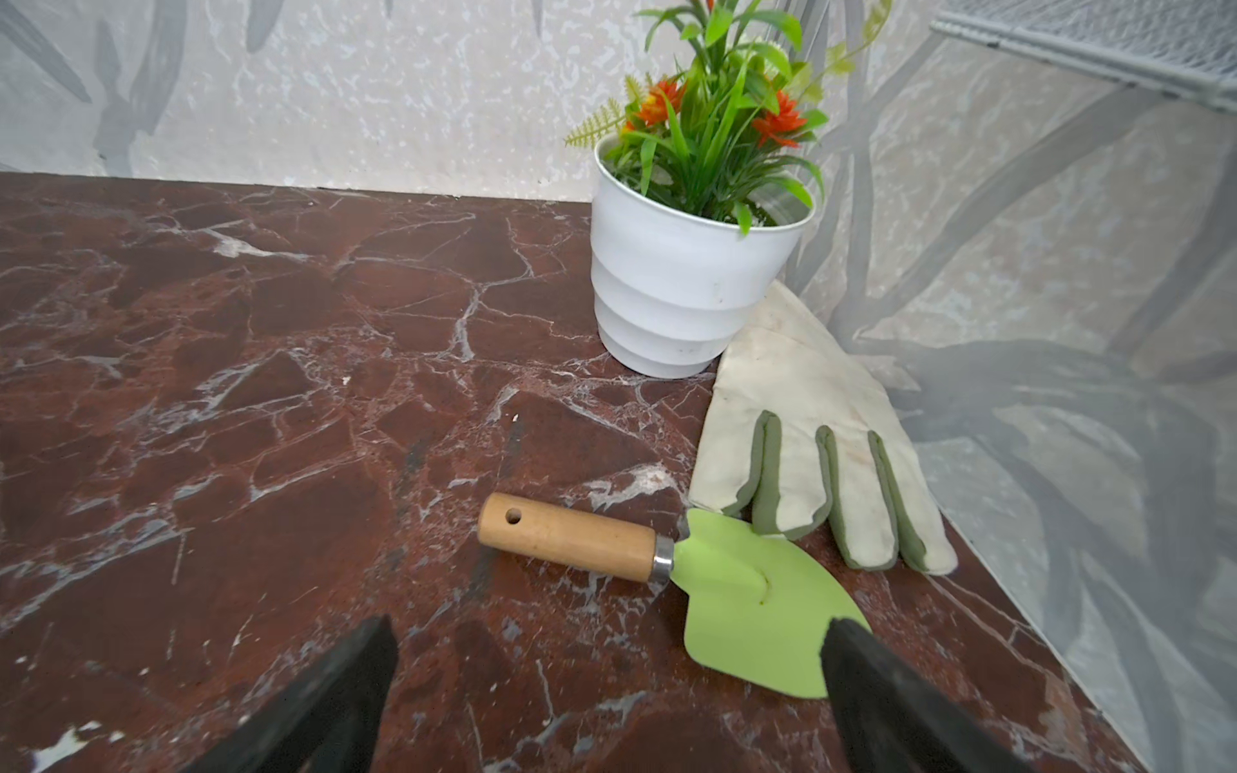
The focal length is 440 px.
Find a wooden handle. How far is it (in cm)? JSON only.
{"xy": [526, 527], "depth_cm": 19.4}
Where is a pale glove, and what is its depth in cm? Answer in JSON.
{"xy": [805, 444], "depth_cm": 26.3}
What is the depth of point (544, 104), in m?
0.438
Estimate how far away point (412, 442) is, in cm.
23.9
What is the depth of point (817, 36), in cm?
41.9
